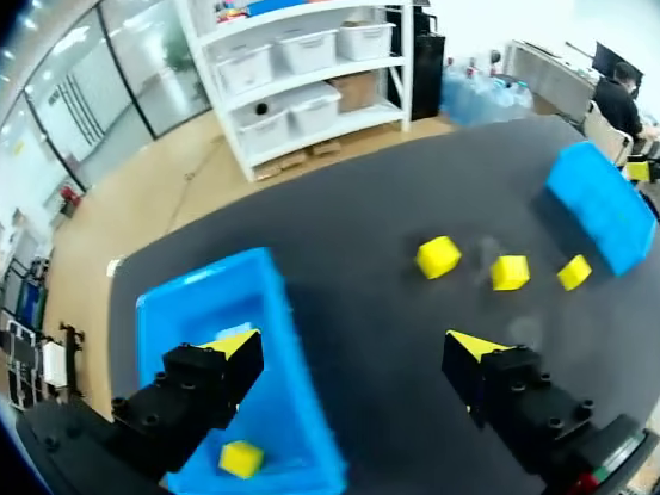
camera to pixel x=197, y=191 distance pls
About 1.53 meters.

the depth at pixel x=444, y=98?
About 1.49 meters.

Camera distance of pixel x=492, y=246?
About 0.27 meters.

